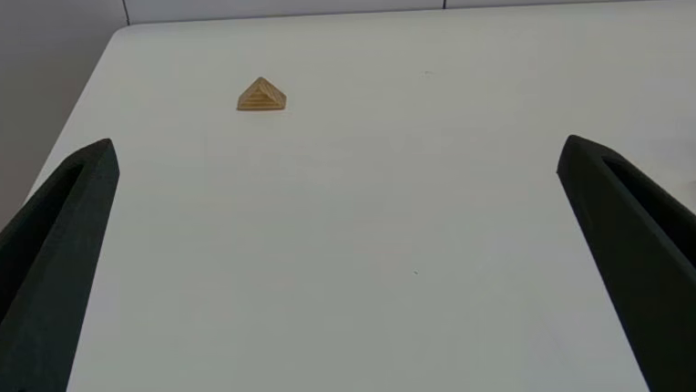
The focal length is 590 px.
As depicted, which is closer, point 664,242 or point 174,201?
point 664,242

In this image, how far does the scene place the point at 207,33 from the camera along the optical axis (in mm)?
696

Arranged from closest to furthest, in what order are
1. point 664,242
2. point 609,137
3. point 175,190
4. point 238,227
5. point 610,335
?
point 664,242 → point 610,335 → point 238,227 → point 175,190 → point 609,137

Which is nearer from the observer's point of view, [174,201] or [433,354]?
[433,354]

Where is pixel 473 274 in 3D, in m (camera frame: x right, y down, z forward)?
(0.087, 0.055, 0.421)

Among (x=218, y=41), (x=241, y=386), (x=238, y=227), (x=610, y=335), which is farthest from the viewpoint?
(x=218, y=41)

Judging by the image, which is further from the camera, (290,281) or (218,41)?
(218,41)

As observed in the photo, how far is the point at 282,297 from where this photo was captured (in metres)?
0.402

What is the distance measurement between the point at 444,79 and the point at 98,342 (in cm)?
41.5

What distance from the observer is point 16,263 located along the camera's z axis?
0.283 feet

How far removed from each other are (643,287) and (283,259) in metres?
0.344

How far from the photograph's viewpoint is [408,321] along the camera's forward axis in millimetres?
390

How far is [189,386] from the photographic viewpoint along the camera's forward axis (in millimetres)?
351

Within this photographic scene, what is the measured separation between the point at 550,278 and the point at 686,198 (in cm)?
15.2

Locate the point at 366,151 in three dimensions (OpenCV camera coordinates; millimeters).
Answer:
(15, -39, 523)

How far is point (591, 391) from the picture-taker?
35.6 cm

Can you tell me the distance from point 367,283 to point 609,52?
16.62 inches

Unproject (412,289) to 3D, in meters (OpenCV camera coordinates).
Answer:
(0.043, 0.064, 0.410)

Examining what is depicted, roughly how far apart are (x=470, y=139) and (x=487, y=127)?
2.7 centimetres

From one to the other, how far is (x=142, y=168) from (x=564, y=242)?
13.75 inches

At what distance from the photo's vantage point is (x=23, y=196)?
918 mm

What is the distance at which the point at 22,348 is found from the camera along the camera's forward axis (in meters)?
0.072

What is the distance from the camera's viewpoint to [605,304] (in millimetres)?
404
